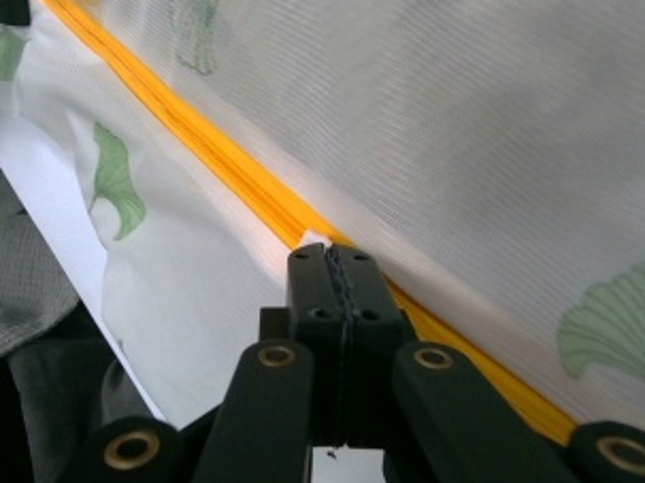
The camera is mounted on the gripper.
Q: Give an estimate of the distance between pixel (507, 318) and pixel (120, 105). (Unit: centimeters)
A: I get 17.8 cm.
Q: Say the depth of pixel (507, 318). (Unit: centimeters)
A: Somewhere near 12.2 cm.
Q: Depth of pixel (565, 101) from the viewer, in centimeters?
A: Roughly 11.0 cm from the viewpoint.
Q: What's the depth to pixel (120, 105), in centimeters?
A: It's 20.0 cm away.
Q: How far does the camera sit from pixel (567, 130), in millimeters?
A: That's 111 mm.
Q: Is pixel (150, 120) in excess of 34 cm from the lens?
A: Nope
